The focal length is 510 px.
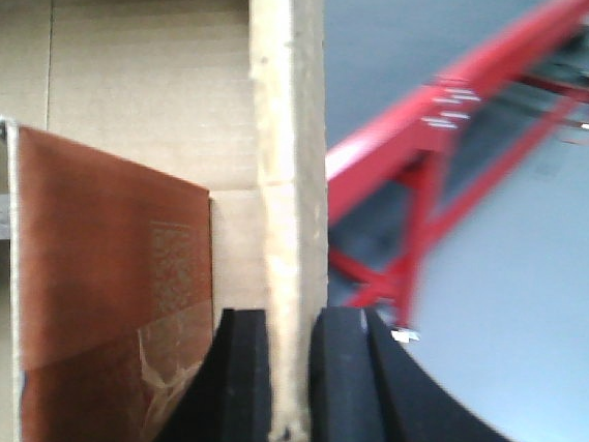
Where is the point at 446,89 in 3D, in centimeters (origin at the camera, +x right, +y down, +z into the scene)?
(26.1, -22.6, 87.5)

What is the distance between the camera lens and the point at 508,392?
1066 mm

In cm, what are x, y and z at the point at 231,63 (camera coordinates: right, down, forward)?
(-3.4, -8.5, 27.4)

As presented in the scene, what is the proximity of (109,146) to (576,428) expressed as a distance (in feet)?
3.60

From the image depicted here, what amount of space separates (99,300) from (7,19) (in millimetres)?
241

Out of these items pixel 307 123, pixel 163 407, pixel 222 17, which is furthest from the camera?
pixel 222 17

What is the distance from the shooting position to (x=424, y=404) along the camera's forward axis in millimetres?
76

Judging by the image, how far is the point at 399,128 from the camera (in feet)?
2.61

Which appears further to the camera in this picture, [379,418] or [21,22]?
[21,22]

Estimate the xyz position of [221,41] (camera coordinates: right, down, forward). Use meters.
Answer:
(-0.040, -0.097, 0.275)

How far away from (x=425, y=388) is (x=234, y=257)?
0.632 ft

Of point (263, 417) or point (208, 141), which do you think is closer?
point (263, 417)

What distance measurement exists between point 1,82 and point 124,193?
0.20 metres

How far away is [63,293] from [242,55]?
19.1cm

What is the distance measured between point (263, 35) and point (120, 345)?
0.09m

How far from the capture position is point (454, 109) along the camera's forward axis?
0.88 metres

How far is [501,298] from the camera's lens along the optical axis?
1158 millimetres

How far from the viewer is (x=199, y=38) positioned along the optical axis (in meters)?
0.28

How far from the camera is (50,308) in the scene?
0.11 metres

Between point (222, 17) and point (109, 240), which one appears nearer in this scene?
point (109, 240)

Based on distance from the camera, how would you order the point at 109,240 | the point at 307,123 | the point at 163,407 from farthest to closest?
the point at 163,407, the point at 109,240, the point at 307,123

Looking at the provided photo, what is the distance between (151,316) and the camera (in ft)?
0.54

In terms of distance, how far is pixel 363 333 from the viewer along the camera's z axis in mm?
100
